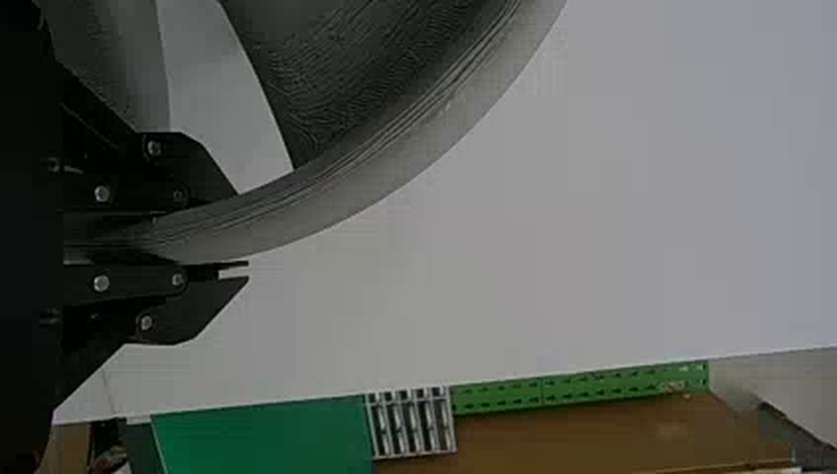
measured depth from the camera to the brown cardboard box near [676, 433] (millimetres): 1129
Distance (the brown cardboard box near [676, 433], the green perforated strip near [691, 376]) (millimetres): 213
